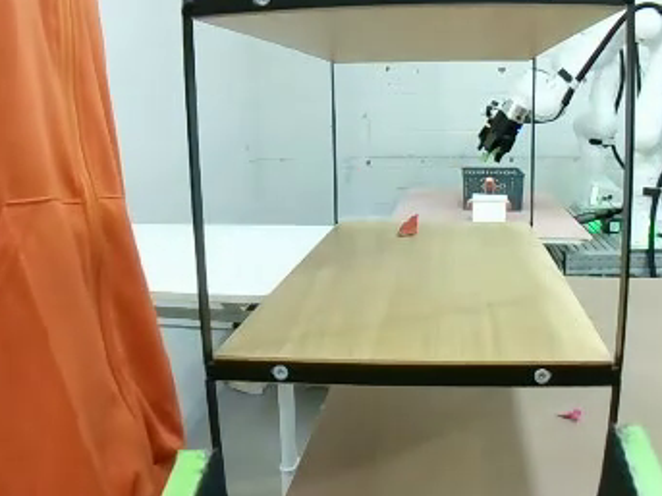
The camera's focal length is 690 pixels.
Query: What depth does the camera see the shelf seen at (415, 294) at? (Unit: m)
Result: 0.434 meters
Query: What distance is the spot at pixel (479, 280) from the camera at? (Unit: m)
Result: 0.464 meters
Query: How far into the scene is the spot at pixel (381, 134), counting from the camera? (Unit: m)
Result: 3.572 meters
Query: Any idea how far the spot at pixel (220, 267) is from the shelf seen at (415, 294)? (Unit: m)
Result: 0.841 meters
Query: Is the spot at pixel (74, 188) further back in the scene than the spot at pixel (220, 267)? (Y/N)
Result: N
